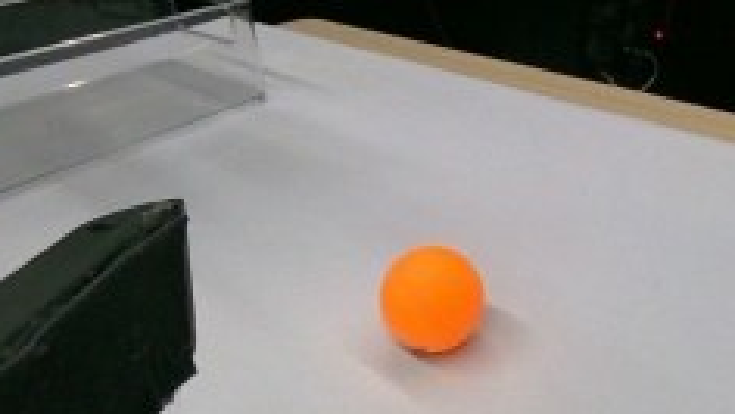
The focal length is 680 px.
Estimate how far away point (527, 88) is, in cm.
55.3
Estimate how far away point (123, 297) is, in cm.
7.3
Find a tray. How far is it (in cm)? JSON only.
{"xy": [29, 101], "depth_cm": 38.4}
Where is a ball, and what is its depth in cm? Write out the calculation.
Position in the image: (431, 300)
Opposite edges: (422, 248), (443, 352)
Size in the image = √((443 − 422)² + (352 − 248)²) = 106 px
Real size ≈ 3.9 cm
Depth = focal length × real size ÷ size in the image = 680 × 3.9 ÷ 106 = 25.0 cm
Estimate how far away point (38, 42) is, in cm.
50.7
